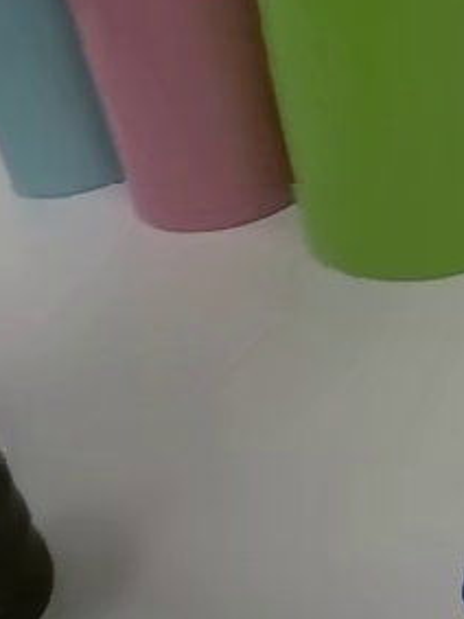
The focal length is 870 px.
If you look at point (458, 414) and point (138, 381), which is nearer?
point (458, 414)

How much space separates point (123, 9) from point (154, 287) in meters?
0.18

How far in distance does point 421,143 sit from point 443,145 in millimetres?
12

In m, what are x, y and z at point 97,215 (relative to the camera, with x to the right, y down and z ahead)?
(-0.111, -0.077, 0.704)

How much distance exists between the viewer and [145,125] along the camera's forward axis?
1.993 feet

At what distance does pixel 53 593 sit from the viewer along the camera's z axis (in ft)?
1.22

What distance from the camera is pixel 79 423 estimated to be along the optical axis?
0.47 m

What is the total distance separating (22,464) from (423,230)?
0.26 meters

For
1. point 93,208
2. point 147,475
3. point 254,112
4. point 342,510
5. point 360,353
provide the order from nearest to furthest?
point 342,510 < point 147,475 < point 360,353 < point 254,112 < point 93,208

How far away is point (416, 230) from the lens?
1.681 feet

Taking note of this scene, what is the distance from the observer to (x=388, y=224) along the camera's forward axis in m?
0.52

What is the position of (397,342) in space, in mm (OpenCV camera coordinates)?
(89, 18, 482)

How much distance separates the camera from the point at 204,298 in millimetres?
561

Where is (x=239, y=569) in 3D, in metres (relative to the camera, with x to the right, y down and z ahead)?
(0.003, 0.111, 0.367)

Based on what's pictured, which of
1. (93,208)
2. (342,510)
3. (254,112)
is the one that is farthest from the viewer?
(93,208)

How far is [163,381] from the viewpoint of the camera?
49.3 centimetres

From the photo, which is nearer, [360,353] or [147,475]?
[147,475]

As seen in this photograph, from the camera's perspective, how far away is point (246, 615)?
346 mm

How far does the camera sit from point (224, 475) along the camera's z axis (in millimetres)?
418

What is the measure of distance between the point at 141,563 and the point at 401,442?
0.13 meters

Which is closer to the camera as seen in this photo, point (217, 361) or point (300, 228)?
point (217, 361)

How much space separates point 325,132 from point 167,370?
16.4 centimetres

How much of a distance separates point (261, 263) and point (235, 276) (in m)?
0.02
